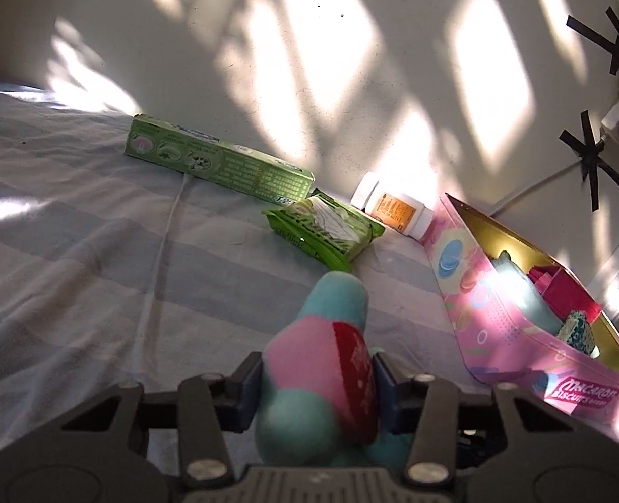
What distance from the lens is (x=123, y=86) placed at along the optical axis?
411 millimetres

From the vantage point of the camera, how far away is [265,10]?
1.234 feet

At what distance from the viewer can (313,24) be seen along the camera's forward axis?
0.390 metres

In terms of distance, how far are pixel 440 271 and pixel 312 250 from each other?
17.9 centimetres

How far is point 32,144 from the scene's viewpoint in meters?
0.285

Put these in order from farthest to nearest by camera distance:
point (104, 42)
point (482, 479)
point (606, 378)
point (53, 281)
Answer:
point (104, 42)
point (606, 378)
point (53, 281)
point (482, 479)

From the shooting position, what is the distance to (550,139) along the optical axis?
48.0 cm

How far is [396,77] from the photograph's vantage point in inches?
17.02

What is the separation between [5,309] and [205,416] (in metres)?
0.162

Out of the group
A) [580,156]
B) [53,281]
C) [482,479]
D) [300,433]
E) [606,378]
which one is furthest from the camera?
[580,156]

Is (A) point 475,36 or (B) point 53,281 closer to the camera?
(B) point 53,281

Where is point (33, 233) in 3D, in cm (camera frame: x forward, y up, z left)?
(20.7, 1.5, 18.9)

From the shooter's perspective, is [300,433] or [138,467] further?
[300,433]

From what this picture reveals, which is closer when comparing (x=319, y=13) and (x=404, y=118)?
(x=319, y=13)

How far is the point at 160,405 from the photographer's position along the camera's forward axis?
0.276 ft

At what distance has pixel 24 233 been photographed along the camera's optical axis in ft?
0.665

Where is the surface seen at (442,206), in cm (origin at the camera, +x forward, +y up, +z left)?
(48.5, 6.2, -17.9)

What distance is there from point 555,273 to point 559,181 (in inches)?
9.46

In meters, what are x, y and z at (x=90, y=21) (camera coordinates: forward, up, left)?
(0.352, 0.297, 0.277)

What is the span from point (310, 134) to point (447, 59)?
8.24 inches

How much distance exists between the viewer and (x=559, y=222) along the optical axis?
57.0cm

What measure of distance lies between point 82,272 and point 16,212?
0.279 feet

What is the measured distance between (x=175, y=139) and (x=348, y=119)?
22.4 cm
